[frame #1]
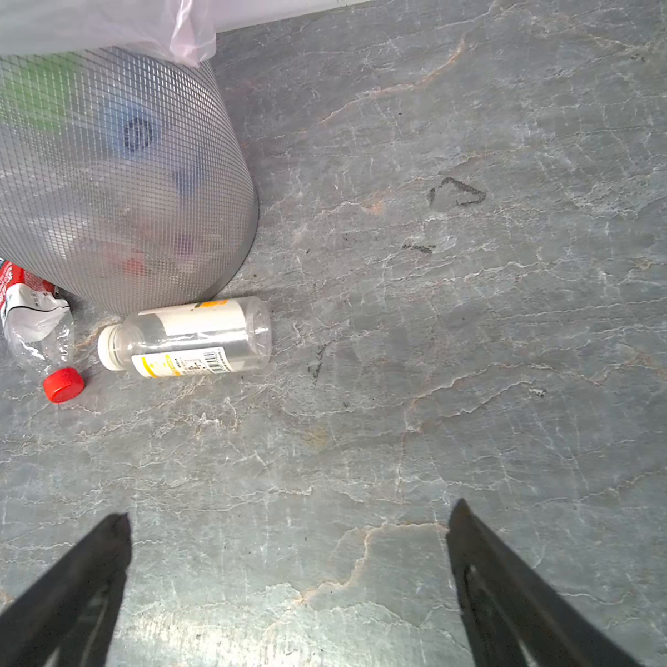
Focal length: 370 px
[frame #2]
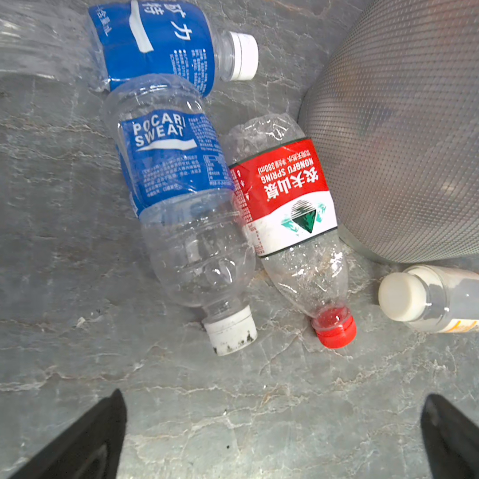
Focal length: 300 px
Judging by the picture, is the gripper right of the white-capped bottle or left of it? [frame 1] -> right
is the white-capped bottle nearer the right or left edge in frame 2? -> right
